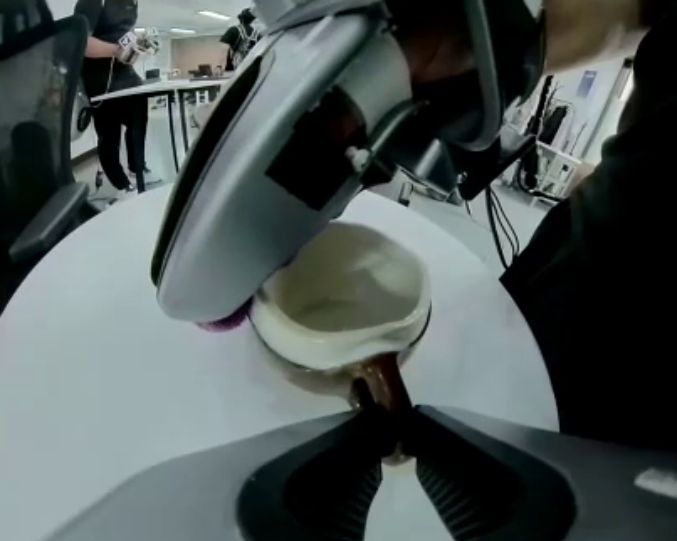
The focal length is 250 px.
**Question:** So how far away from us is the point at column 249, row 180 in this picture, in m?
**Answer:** 0.080 m

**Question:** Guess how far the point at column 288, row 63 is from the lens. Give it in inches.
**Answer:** 2.8 in

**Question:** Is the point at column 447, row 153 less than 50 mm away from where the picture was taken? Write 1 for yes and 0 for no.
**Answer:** 0

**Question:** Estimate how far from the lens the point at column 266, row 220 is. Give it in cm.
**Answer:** 9.1 cm

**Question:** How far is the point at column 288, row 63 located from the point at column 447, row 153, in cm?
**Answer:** 8.5 cm

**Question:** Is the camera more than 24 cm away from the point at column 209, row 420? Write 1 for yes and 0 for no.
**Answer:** 0

